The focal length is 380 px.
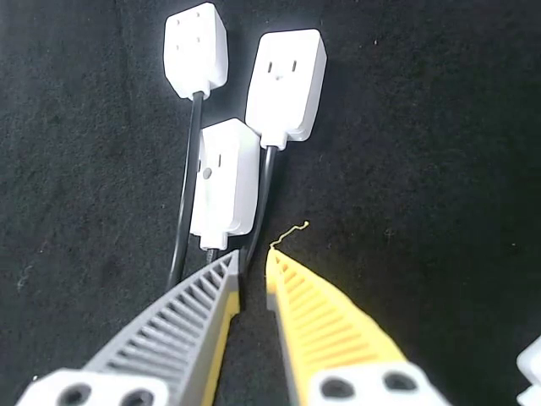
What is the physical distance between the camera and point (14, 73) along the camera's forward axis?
262 millimetres

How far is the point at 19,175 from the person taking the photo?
22.9 cm

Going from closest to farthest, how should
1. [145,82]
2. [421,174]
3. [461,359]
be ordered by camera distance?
1. [461,359]
2. [421,174]
3. [145,82]

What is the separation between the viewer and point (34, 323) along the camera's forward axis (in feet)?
0.633

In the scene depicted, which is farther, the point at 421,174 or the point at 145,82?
the point at 145,82

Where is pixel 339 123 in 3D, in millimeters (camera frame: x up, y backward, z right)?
(33, -176, 35)

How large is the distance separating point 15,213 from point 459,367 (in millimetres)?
231

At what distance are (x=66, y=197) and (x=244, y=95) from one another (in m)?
0.112

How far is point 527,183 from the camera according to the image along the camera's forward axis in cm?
14.4

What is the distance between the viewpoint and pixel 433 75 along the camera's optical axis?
6.67 inches

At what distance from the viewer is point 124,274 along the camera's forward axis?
0.186m

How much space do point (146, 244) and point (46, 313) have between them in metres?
0.062

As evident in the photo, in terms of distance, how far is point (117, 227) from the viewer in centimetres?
19.6

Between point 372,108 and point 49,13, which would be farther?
point 49,13

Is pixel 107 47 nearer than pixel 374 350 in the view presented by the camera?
No

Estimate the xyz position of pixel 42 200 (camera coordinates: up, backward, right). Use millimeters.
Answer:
(-1, -217, -123)

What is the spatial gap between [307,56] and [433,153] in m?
0.068

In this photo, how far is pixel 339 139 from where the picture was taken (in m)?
0.173

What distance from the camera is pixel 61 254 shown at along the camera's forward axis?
201mm

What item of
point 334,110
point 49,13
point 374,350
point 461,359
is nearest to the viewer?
point 374,350

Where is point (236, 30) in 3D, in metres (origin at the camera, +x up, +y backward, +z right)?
(0.092, -0.213, -0.014)

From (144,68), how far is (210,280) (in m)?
0.158

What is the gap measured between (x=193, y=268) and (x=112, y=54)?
0.149 m
